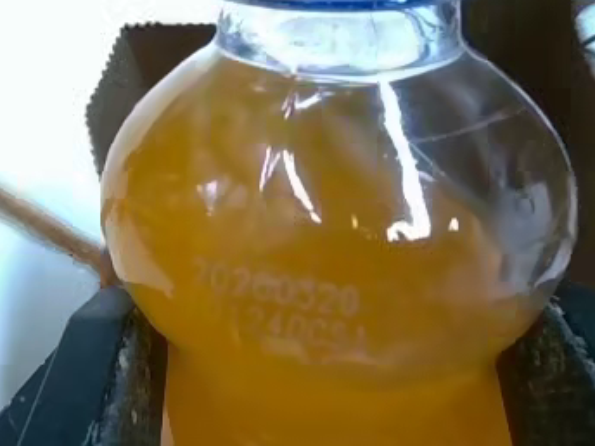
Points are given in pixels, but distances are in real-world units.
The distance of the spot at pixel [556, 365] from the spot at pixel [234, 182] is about 4.2cm.
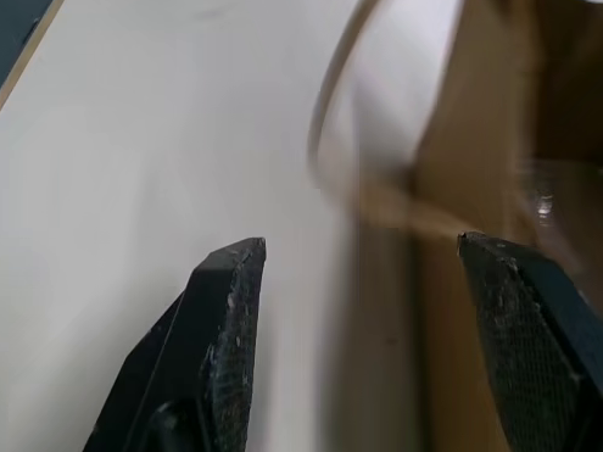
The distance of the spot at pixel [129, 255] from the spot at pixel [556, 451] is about 10.4cm.
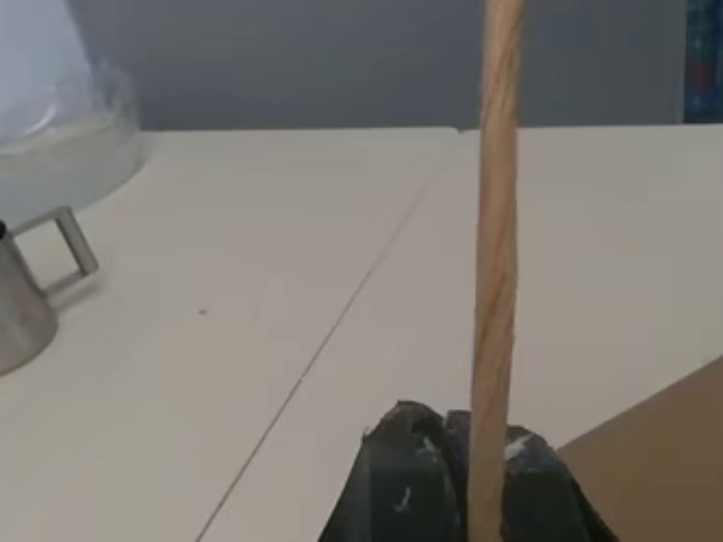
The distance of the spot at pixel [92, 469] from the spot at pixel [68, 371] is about 9.2cm.
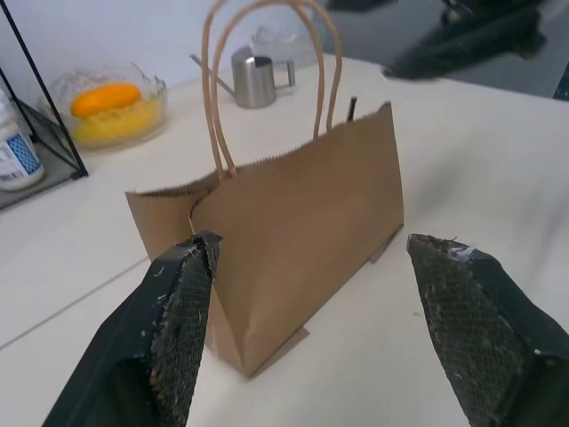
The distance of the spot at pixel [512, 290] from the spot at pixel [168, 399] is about 6.7cm.
